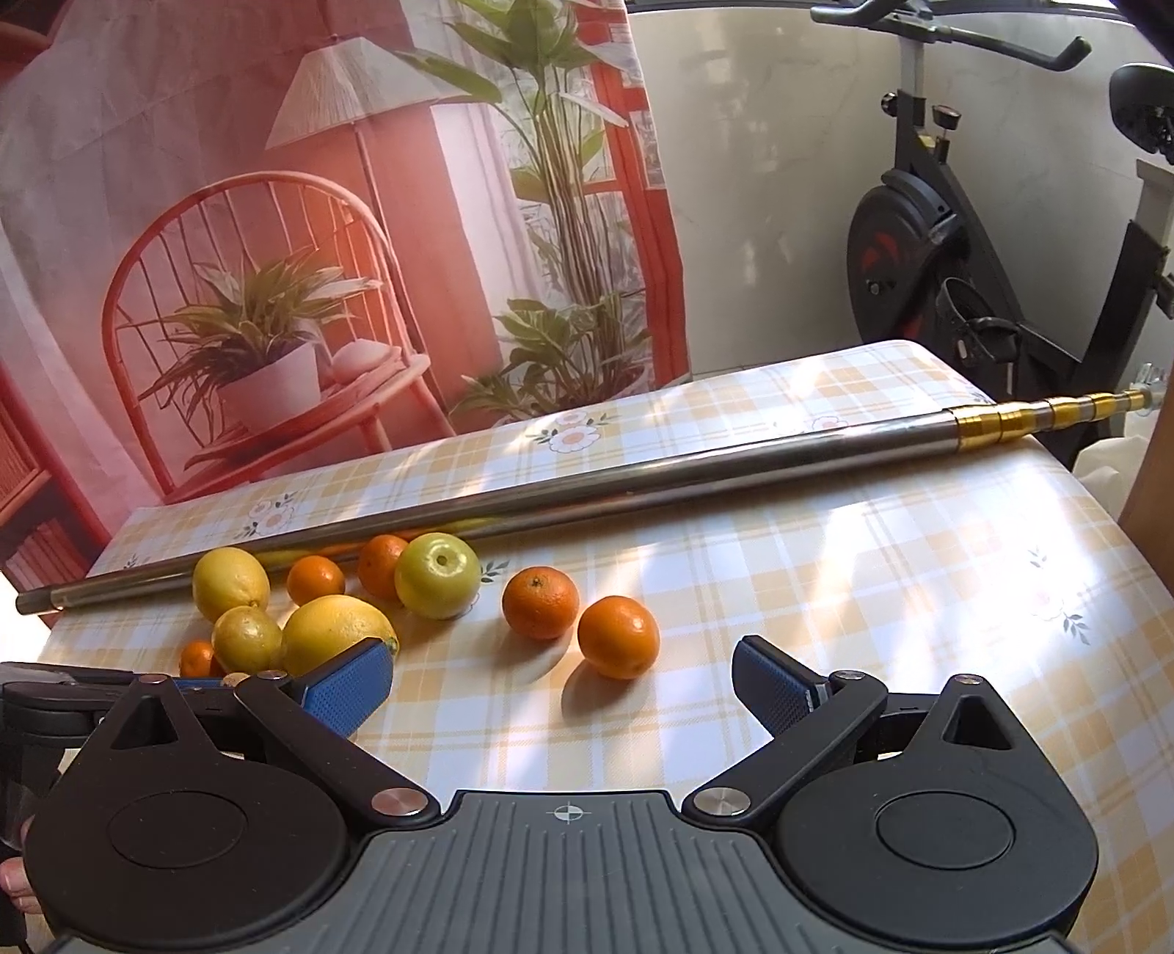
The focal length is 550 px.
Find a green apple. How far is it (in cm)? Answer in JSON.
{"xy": [438, 571], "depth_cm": 27.8}
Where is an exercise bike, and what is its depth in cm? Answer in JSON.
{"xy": [927, 276], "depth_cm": 77.9}
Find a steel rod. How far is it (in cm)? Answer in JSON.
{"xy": [625, 488], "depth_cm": 31.5}
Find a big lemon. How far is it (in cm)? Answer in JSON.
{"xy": [323, 627], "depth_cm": 24.3}
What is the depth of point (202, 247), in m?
0.498
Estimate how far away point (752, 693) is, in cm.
11.8
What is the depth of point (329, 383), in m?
0.675
